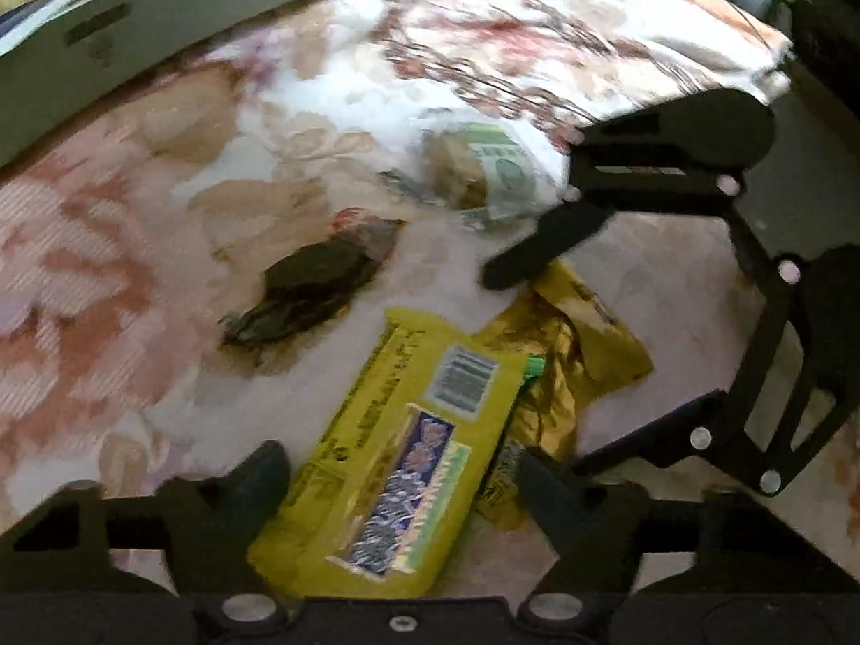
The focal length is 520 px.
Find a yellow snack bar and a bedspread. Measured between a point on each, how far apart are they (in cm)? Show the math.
Yellow snack bar: pixel (372, 516), depth: about 13.5 cm
Bedspread: pixel (46, 346), depth: about 14.0 cm
Offset in the image plane: about 11.6 cm
Depth offset = 14.0 - 13.5 = 0.5 cm
Total distance = sqrt(offset in the image plane^2 + depth offset^2) = sqrt(11.6^2 + 0.5^2) = 11.6 cm
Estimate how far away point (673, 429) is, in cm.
14.6
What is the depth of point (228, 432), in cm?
15.5
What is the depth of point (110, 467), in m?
0.139
